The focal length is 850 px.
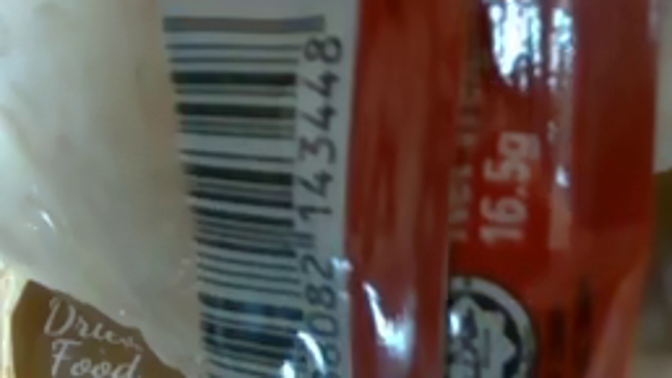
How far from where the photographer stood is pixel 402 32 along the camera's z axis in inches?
2.31

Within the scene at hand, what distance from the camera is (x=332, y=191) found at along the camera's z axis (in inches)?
2.37

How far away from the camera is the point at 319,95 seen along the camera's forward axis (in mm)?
60

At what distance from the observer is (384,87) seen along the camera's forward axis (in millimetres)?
59

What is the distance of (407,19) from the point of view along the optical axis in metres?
0.06
